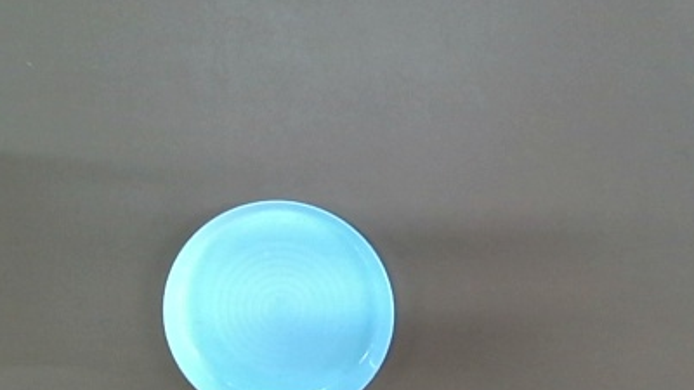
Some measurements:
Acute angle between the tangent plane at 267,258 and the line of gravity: 88 degrees
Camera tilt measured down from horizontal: 84 degrees
